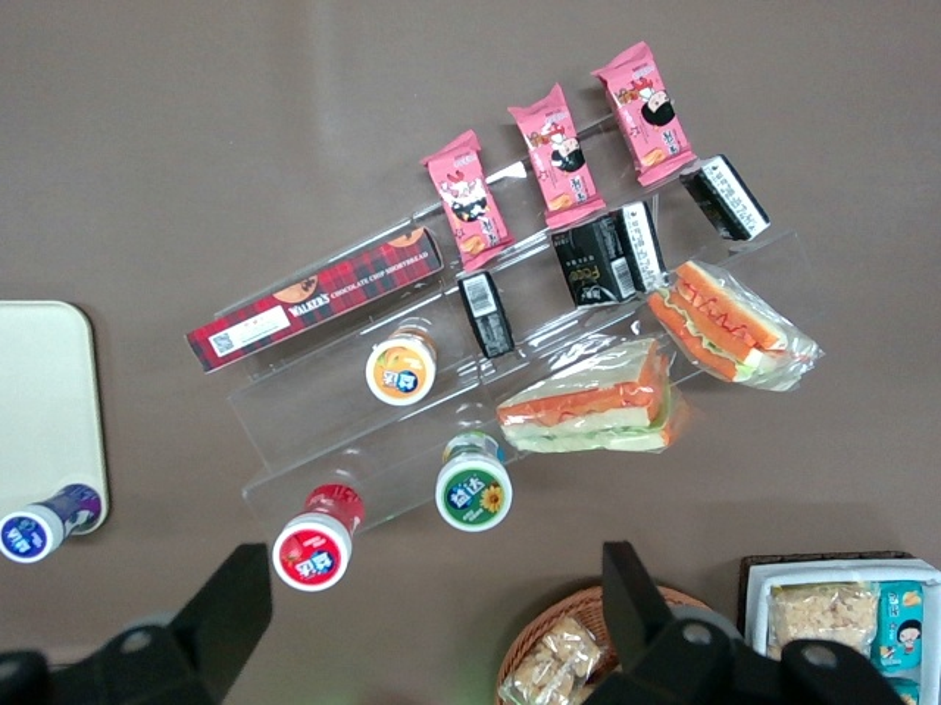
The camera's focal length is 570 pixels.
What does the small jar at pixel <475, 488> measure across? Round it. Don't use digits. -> Two inches
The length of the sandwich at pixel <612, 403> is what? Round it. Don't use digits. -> Five inches
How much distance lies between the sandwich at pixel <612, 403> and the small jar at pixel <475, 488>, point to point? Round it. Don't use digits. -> Four inches
